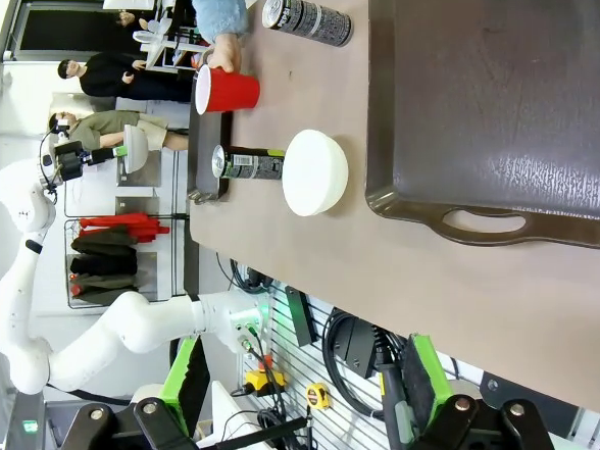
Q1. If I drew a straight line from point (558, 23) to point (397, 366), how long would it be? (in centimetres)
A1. about 50.7 cm

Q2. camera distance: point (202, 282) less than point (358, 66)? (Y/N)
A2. N

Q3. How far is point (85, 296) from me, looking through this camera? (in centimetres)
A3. about 361.1 cm

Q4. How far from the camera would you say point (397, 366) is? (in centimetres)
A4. about 53.7 cm

